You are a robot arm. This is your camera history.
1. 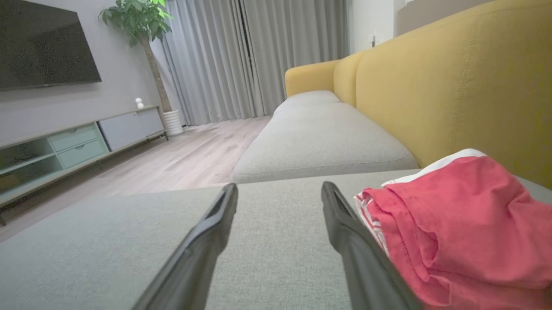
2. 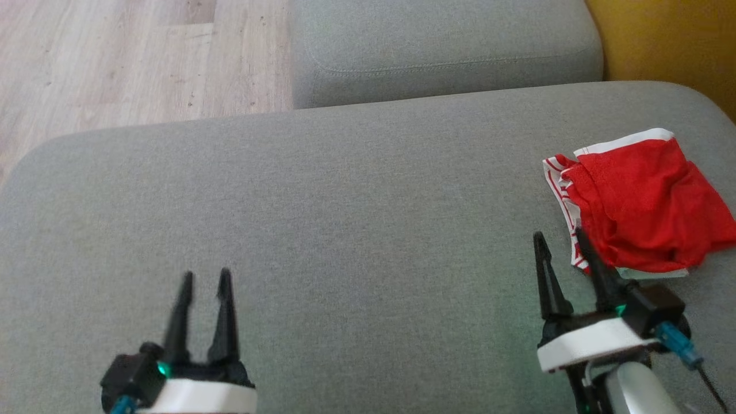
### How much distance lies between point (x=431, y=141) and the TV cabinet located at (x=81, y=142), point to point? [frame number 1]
Approximately 2.48 metres

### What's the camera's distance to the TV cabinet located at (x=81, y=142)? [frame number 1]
Approximately 1.82 metres

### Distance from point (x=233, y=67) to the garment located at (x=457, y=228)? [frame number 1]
Approximately 3.81 metres

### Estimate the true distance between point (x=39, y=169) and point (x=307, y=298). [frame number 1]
Approximately 2.41 metres

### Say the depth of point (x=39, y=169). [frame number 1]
Approximately 1.62 metres

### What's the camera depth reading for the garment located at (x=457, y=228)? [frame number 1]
Approximately 0.17 metres

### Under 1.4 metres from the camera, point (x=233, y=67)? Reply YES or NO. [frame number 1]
NO

